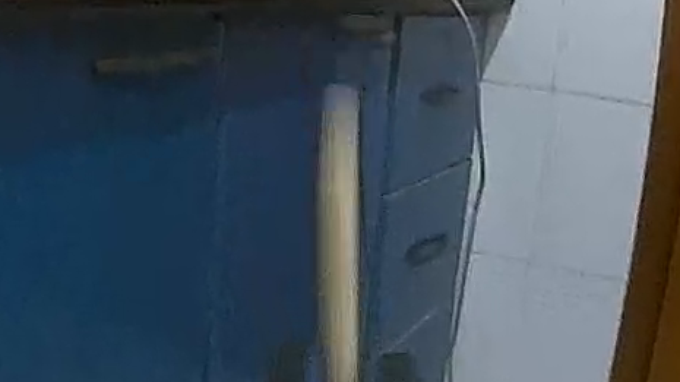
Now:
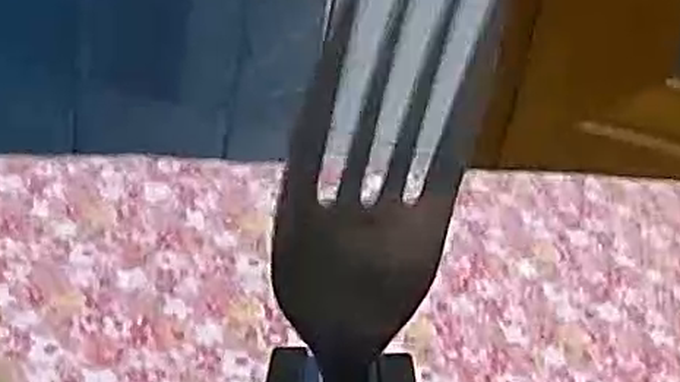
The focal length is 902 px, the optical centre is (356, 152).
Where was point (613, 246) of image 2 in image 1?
out of view
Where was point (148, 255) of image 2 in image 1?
out of view
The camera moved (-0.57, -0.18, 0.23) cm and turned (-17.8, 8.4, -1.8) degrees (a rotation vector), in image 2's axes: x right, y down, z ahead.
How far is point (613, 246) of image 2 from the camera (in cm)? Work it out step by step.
In image 1: out of view, so can't triangulate
Depth ≈ 43.7 cm
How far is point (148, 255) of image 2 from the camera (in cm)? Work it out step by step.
In image 1: out of view, so can't triangulate
Depth ≈ 36.5 cm
